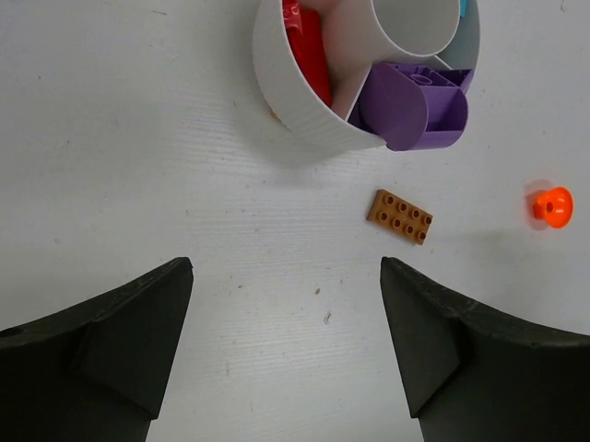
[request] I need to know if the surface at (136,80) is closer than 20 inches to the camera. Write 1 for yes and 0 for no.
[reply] 1
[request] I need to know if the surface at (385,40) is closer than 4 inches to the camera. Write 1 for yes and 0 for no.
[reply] 0
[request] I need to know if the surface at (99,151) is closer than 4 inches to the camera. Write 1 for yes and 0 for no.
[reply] 0
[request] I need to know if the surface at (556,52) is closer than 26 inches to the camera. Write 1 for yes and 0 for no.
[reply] 1
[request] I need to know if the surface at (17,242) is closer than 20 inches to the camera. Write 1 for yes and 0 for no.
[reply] 1
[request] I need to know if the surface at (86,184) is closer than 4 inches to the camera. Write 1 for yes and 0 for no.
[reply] 0
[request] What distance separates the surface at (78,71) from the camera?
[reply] 9.7 inches
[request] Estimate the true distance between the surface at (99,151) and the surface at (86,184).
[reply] 1.0 inches
